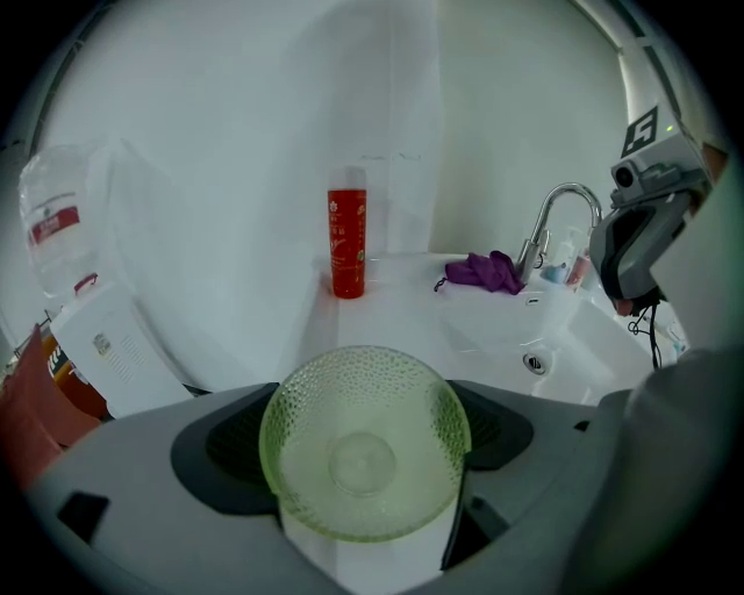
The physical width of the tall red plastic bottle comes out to 53 mm.
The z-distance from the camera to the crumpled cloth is 333 mm.
